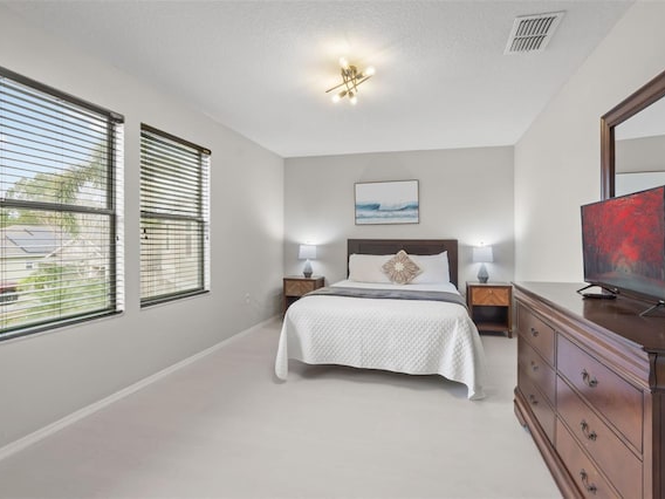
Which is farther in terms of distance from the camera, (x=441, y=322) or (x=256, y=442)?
(x=441, y=322)

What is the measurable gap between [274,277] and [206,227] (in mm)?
1718

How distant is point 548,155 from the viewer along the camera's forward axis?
3235 mm

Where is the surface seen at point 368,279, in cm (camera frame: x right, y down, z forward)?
(50, 41, 465)

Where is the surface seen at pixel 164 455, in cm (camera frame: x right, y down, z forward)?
(-96, 118, 199)

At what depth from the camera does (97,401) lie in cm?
255

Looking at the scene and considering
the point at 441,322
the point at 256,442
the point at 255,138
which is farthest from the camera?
the point at 255,138

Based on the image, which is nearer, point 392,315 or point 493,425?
point 493,425

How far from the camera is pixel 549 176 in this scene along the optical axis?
318cm

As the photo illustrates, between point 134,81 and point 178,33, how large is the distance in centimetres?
88

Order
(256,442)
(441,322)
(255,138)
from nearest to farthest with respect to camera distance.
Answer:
1. (256,442)
2. (441,322)
3. (255,138)

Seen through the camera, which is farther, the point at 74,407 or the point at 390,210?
the point at 390,210

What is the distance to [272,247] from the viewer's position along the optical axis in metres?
5.26

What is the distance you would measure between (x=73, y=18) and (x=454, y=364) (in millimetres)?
3527

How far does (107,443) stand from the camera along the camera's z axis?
212cm

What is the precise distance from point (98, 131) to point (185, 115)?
3.24ft

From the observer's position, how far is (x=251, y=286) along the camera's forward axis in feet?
15.2

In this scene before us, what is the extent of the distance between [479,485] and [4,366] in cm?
269

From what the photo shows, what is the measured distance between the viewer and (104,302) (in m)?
2.70

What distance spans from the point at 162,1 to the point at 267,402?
8.86 feet

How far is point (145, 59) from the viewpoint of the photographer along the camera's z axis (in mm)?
2575

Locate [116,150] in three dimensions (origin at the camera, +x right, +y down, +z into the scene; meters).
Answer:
(-1.71, -0.78, 2.75)

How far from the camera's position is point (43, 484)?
1.77 m
